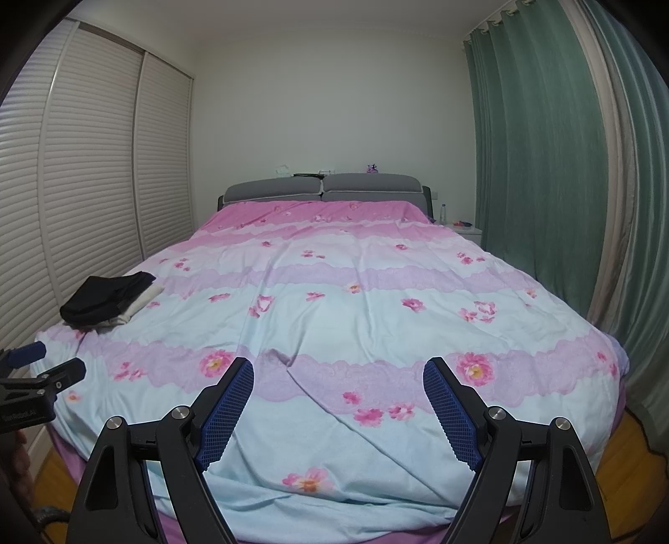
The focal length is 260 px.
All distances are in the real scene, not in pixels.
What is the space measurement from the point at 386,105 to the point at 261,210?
1.587m

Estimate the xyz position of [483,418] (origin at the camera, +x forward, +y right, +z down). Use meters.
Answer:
(0.074, 0.054, 0.047)

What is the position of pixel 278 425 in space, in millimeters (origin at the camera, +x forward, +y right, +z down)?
(306, -77, 183)

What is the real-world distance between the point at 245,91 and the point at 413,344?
2701mm

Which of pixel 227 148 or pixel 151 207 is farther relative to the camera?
pixel 227 148

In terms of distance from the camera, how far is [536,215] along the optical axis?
1335mm

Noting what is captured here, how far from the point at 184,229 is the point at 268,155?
1.084m

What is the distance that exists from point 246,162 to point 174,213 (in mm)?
837

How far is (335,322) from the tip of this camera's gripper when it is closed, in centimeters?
36.8

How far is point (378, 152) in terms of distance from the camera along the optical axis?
2111 mm

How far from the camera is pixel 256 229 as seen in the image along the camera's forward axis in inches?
53.17

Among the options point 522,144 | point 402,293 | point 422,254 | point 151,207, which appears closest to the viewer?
point 402,293

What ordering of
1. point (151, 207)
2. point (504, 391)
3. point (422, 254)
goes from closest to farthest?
point (504, 391) → point (422, 254) → point (151, 207)

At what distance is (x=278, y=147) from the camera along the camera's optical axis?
2.083m

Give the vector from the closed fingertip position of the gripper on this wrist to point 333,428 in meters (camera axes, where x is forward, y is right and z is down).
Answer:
(0.176, -0.004, 0.147)

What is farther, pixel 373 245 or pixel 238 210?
pixel 238 210

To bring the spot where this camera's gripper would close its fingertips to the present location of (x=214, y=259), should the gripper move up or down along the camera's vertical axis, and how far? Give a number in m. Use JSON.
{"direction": "up", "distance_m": 0.149}

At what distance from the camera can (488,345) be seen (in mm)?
422

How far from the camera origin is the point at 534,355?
368 mm

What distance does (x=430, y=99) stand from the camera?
187.2 cm

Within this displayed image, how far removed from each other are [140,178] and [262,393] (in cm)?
201.8

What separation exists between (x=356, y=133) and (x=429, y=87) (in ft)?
3.119

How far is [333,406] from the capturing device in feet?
1.114

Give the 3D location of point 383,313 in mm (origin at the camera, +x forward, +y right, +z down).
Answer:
(533, 100, 49)

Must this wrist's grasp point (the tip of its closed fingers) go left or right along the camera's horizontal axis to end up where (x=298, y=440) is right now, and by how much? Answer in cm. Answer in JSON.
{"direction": "left", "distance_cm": 4.8}

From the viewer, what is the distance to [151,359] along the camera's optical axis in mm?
400

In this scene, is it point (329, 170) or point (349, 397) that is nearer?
point (349, 397)
